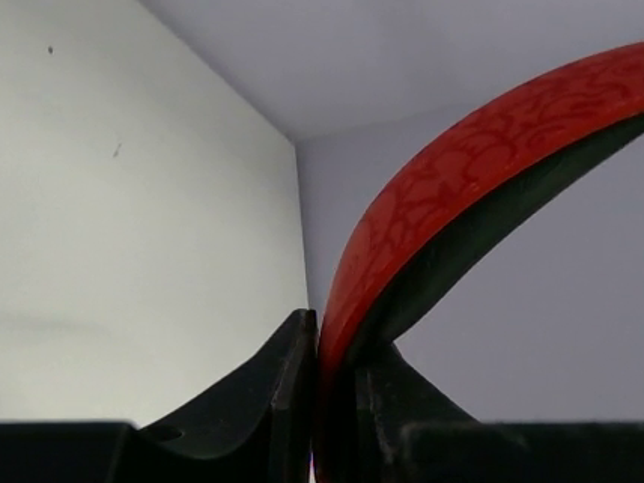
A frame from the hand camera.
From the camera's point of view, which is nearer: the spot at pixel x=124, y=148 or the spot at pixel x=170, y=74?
the spot at pixel x=124, y=148

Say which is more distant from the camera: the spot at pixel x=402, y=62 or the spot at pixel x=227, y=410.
the spot at pixel x=402, y=62

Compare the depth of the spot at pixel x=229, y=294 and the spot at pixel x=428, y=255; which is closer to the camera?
the spot at pixel x=428, y=255

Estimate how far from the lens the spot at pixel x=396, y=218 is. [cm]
about 10.5 cm

